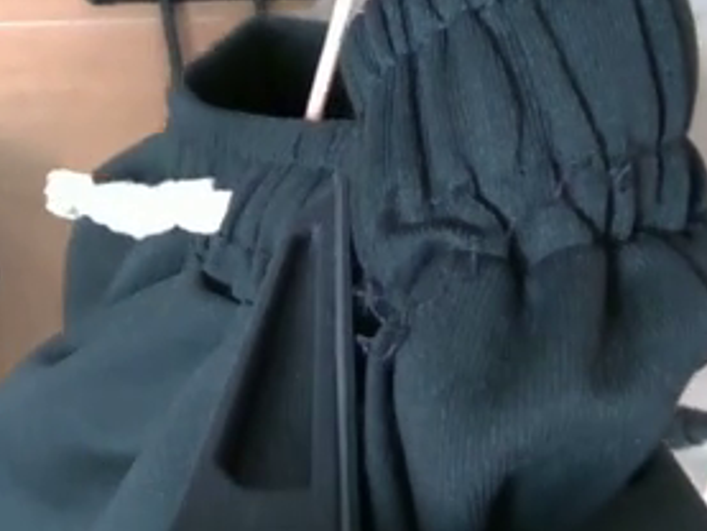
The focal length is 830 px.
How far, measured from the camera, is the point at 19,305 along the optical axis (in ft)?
3.730

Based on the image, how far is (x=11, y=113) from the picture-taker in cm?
117.6

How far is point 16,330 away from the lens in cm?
113.0

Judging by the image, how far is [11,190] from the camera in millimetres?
1158

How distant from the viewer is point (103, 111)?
1224mm

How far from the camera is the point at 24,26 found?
1.202m

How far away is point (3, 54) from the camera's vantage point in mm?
1185
